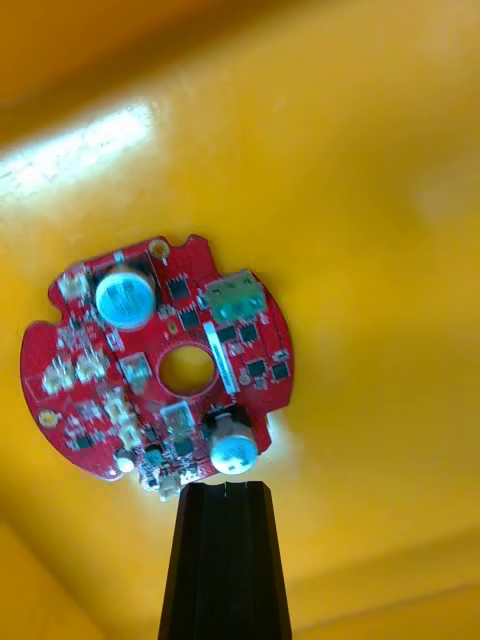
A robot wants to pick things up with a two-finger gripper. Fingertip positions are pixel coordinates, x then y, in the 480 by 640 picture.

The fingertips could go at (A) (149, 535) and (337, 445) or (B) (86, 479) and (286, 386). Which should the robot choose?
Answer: B

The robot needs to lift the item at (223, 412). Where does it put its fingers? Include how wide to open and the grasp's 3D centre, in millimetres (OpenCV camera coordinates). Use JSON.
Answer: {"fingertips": [[109, 491], [314, 401]], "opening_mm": 90, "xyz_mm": [-9, 53, 149]}

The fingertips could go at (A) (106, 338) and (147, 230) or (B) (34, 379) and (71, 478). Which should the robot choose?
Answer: A

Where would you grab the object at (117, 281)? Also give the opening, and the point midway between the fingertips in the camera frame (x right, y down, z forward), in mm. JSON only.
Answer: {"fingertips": [[65, 264], [189, 313]], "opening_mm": 39, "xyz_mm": [-30, -6, 118]}

